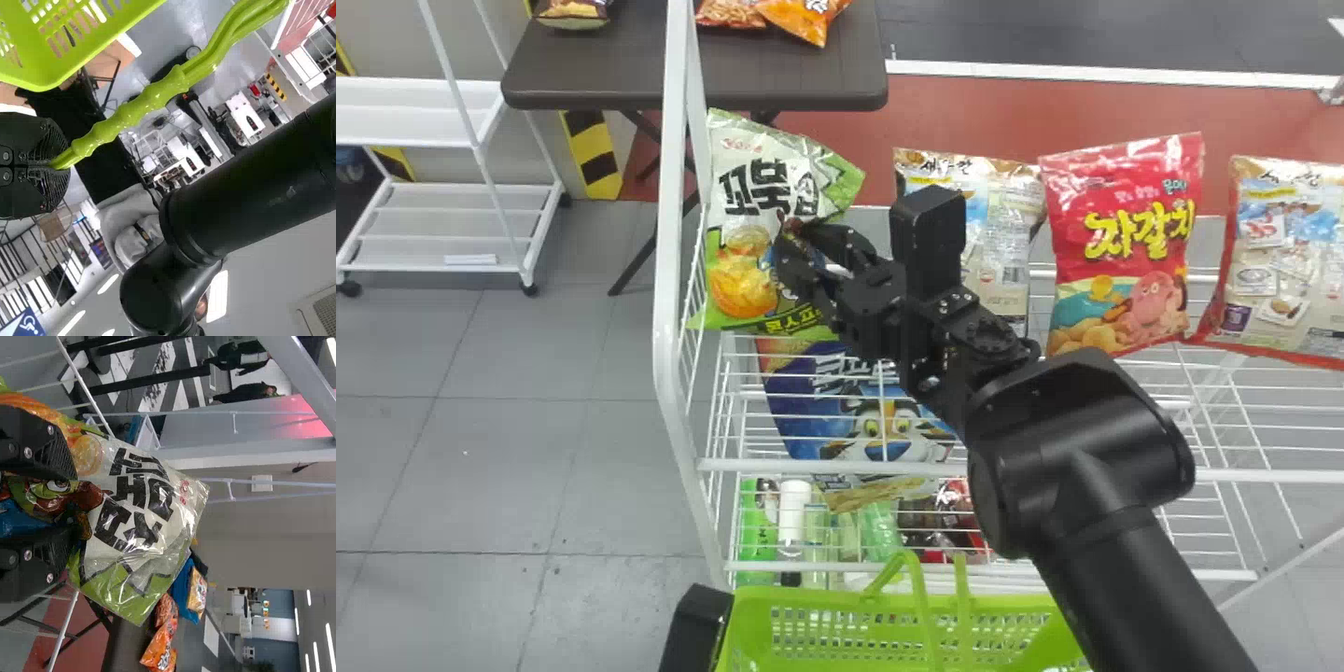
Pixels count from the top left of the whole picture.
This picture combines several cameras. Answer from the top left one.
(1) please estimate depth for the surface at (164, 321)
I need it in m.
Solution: around 0.291m
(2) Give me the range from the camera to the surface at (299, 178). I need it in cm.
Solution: around 21.2cm
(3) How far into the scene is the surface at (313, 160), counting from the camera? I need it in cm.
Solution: around 20.8cm
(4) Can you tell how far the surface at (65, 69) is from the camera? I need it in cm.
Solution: around 33.6cm
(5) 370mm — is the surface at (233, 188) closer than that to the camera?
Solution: yes
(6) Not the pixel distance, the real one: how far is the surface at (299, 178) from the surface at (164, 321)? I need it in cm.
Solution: around 20.3cm
